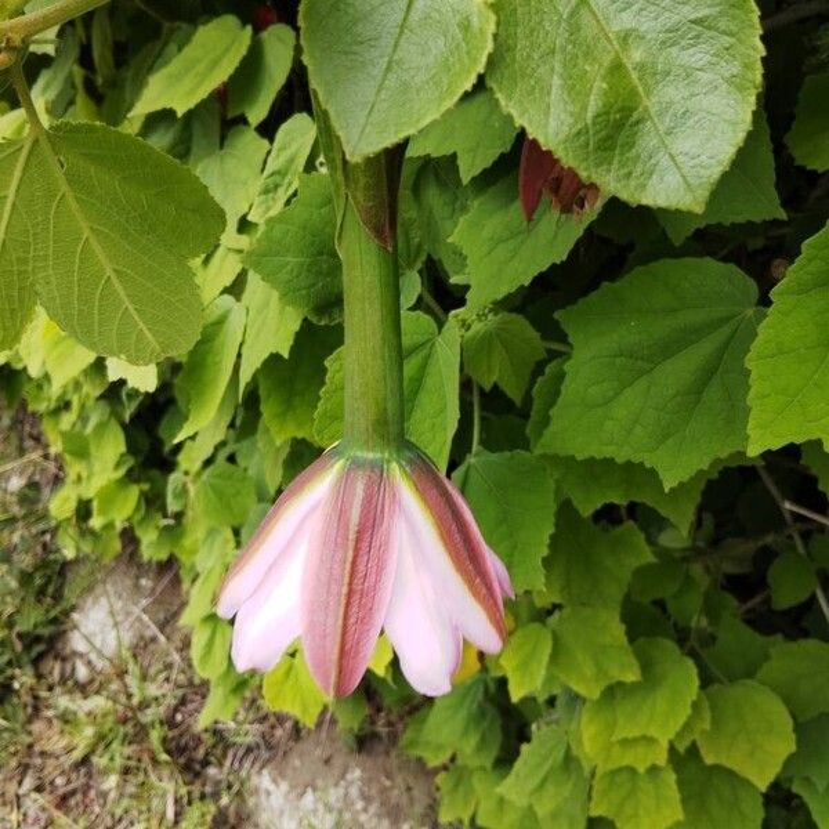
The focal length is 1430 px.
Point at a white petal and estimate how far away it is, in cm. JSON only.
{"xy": [420, 625], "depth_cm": 29.3}
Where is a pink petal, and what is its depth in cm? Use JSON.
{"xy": [350, 574], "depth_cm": 29.2}
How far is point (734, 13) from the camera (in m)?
0.26
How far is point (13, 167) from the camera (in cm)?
32.4
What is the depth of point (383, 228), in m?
0.28
